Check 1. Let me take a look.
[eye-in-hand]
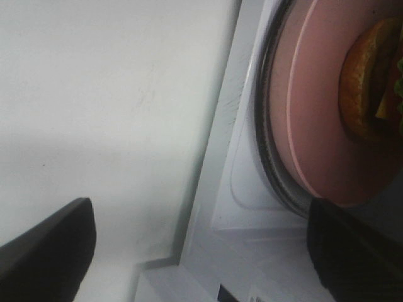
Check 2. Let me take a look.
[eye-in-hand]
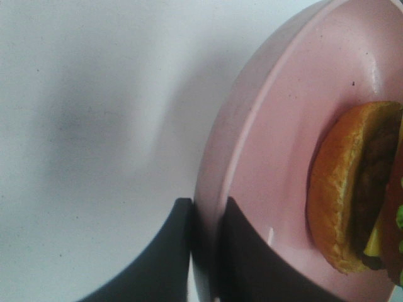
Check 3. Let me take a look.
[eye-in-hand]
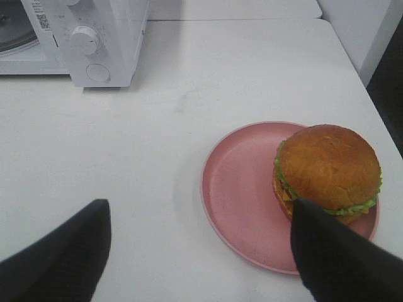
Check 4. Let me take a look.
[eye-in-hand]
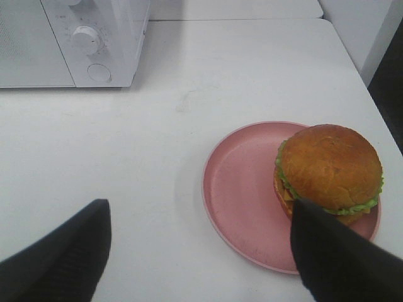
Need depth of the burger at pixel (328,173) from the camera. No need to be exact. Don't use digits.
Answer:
twelve inches
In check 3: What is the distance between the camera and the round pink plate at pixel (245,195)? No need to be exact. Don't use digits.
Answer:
sixteen inches
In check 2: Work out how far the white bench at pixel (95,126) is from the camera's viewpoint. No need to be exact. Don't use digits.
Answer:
seven inches
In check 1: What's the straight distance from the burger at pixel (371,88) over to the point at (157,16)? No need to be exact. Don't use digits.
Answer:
seven inches
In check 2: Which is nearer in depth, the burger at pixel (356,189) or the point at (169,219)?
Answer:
the point at (169,219)
